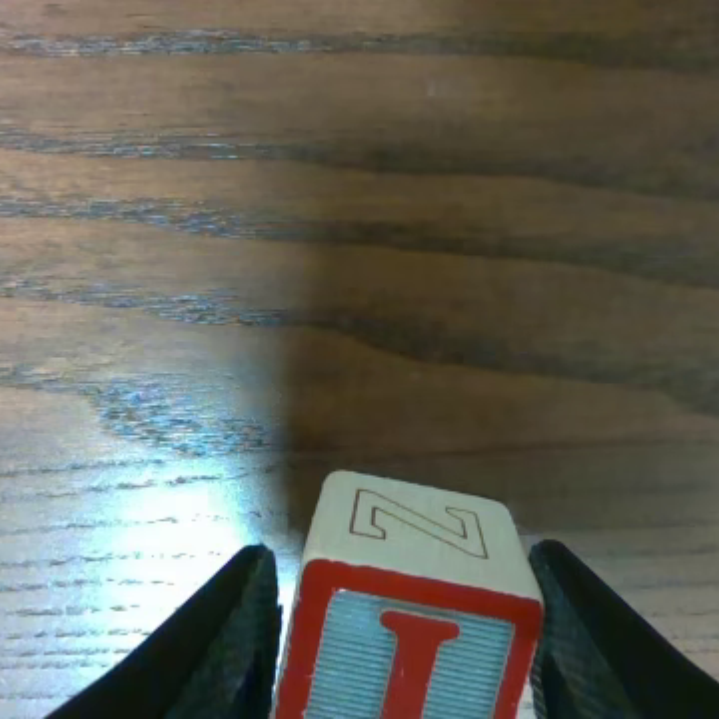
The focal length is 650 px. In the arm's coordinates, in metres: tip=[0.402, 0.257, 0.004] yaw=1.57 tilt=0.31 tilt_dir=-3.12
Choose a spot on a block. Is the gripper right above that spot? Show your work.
Block: at (414, 630)
Going straight down, the gripper lands at: (392, 594)
Error right in the image ≈ 0.002 m
Error up in the image ≈ 0.005 m, ignoring height (the point only appears below the landing spot because of the viewpoint)
Image right, in the arm's axes = (cos(yaw), sin(yaw)) = (cos(1.57), sin(1.57)) = (0.001, 1.000)
Image up, in the arm's axes = (-sin(yaw), cos(yaw)) = (-1.000, 0.001)
Move = error right × image right + error up × image up = 0.002 × (0.001, 1.000) + 0.005 × (-1.000, 0.001) = (-0.005, 0.002) m
Target = tip + move = (0.402, 0.257) + (-0.005, 0.002) = (0.397, 0.259) m
Distance to move = √((-0.005)² + 0.002²) = 0.005 m
Lined up (within 0.02 m)? 0.005 < 0.02, so yes
